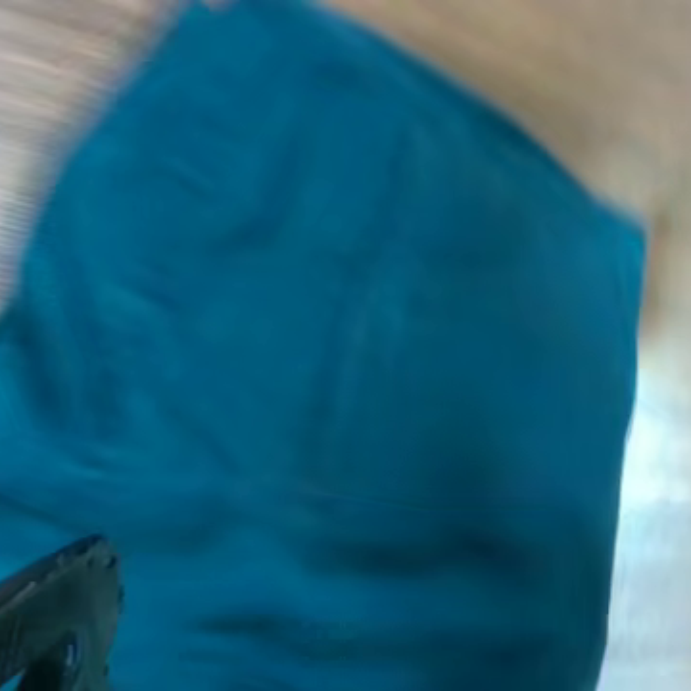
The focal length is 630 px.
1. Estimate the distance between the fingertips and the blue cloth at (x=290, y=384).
6.1 inches
